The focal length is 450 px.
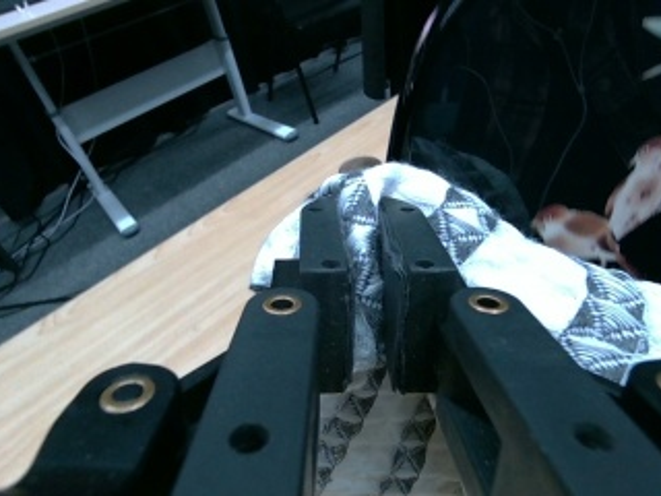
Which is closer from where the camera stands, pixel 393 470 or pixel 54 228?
pixel 393 470

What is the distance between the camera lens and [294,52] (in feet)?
6.24

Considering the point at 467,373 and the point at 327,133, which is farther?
the point at 327,133

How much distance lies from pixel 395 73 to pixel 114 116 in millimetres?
1134

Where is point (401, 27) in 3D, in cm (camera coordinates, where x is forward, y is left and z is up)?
(144.5, -23.0, 71.1)

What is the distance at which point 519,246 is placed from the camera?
101 mm

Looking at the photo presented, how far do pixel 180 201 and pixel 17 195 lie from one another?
2.312 ft

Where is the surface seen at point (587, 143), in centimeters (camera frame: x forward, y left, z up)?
(16.0, -9.2, 3.7)

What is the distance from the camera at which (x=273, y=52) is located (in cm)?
233.5

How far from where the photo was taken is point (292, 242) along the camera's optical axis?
0.362 feet

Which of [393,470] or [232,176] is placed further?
[232,176]

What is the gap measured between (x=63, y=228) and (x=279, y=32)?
1.33 meters

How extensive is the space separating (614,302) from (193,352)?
1.054 ft

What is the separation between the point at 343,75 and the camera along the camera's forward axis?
2.42 m

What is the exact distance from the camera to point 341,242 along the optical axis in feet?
0.29

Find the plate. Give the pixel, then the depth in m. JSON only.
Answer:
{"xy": [591, 114], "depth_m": 0.156}

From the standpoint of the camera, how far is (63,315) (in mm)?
415

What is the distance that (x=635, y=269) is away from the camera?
0.17 m
